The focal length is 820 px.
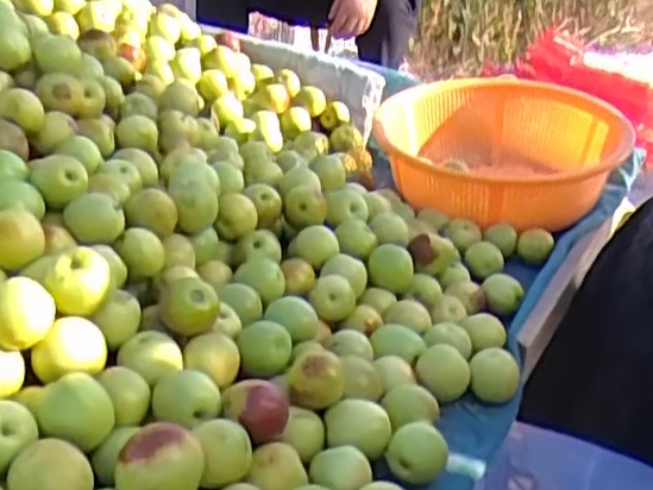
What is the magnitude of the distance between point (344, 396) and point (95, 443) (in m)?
0.150

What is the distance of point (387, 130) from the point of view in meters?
0.898

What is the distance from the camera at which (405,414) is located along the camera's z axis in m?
0.508

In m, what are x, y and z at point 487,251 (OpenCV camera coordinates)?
(0.148, 0.006, 0.751)

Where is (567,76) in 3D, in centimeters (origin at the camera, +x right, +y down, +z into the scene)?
(75.3, -52.5, 254.2)

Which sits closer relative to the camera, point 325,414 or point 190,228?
point 325,414

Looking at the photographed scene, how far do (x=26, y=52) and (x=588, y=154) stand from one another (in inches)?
23.18

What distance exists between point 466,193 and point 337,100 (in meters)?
0.297

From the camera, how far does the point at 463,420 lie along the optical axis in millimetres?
544

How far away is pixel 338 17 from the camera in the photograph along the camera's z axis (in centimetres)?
219.1

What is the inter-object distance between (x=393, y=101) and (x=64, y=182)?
1.513 feet

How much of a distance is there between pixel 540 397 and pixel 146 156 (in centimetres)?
42.0

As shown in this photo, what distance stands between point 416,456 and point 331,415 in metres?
0.056

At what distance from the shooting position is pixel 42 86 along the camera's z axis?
0.633 metres

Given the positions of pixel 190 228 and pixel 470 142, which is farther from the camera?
pixel 470 142

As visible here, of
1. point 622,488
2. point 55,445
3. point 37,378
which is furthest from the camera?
point 622,488

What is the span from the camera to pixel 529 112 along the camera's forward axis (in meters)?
0.961

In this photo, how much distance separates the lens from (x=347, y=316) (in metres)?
0.606

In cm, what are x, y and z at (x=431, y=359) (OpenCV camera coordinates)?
(7.3, 8.0, 56.8)

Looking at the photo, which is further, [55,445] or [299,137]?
[299,137]

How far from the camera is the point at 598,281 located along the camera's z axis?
0.743m

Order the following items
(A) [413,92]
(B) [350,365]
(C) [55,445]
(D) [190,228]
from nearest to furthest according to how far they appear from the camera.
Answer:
(C) [55,445] < (B) [350,365] < (D) [190,228] < (A) [413,92]

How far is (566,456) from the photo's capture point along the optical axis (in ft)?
2.365
